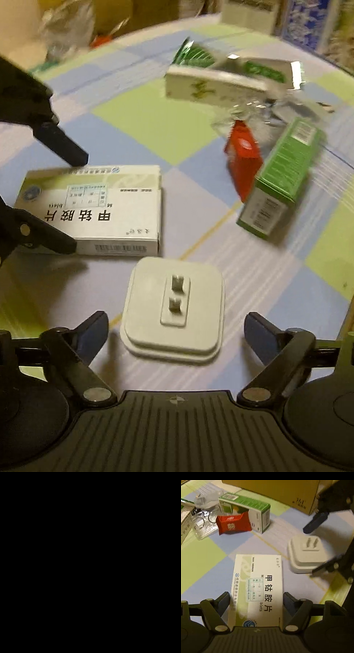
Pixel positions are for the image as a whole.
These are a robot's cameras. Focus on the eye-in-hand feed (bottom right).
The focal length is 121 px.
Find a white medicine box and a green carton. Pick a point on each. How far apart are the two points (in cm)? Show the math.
White medicine box: pixel (257, 589), depth ≈ 16.2 cm
Green carton: pixel (246, 510), depth ≈ 20.4 cm
Gap in the image plane ≈ 13.5 cm
Depth gap = 20.4 − 16.2 = 4.2 cm
Distance = √(gap in the image plane² + depth gap²) = √(13.5² + 4.2²) = 14.1 cm
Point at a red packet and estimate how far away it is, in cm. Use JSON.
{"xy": [234, 523], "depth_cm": 21.3}
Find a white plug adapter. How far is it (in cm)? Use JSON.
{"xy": [306, 554], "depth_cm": 18.0}
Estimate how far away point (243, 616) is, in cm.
15.0
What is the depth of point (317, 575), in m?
0.18
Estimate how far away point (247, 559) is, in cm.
18.7
